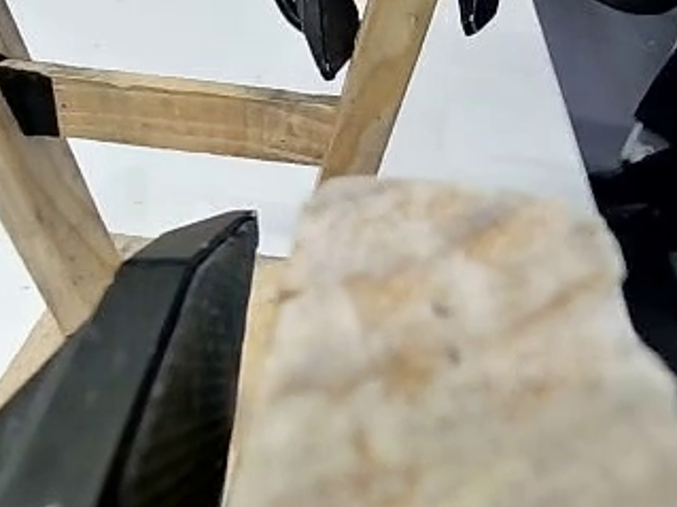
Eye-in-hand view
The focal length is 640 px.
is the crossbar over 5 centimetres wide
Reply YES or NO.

NO.

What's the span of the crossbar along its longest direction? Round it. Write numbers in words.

Ten centimetres.

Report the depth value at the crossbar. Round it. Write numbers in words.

Twenty centimetres.

